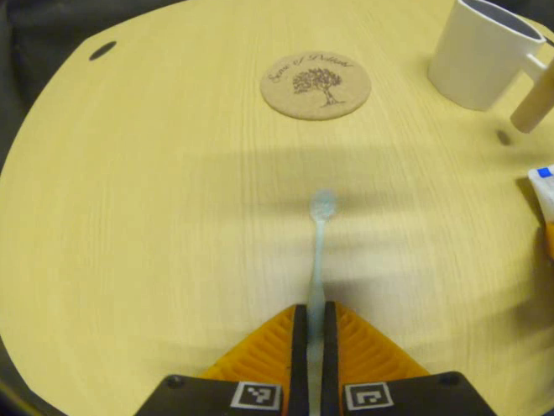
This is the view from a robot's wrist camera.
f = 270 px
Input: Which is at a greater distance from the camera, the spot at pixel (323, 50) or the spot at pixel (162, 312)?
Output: the spot at pixel (323, 50)
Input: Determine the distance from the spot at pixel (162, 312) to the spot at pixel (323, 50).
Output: 0.295 m
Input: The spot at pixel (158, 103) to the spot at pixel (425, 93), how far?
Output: 0.250 m
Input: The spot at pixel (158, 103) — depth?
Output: 0.224 m
